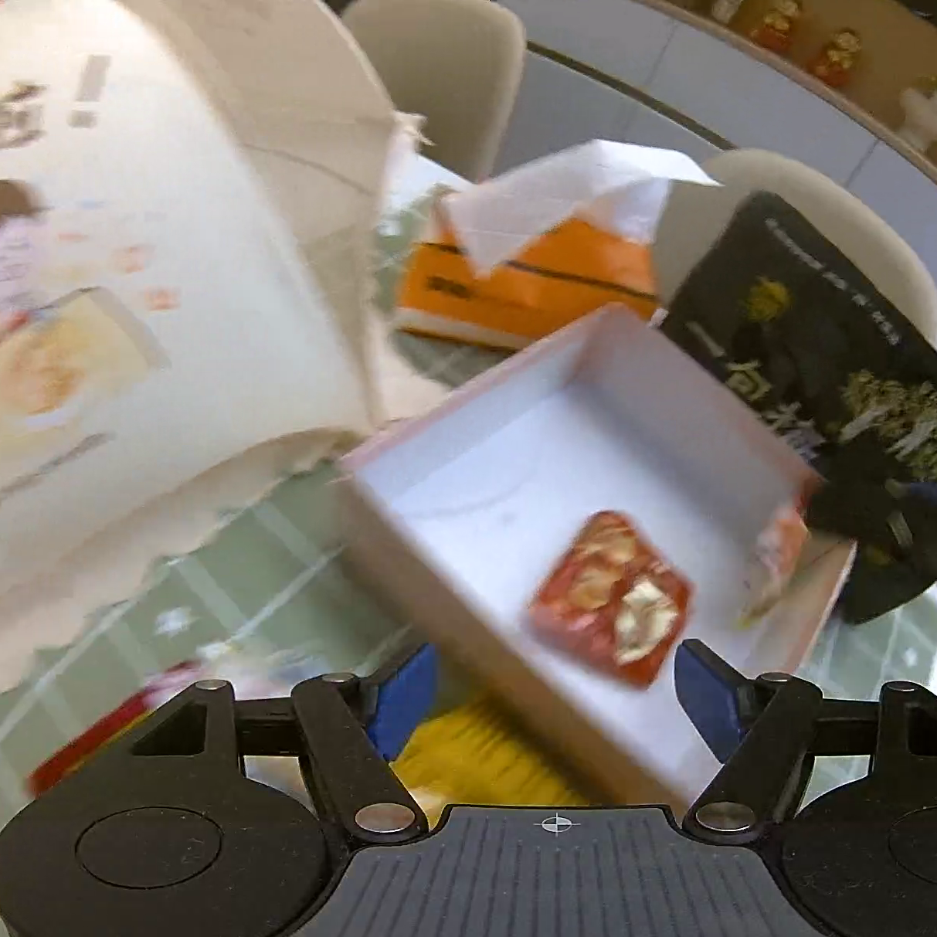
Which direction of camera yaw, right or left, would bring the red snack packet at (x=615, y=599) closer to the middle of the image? Right.
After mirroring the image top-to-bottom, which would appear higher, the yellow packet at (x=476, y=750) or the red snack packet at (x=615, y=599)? The yellow packet.
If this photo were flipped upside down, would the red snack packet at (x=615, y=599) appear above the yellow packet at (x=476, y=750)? No.
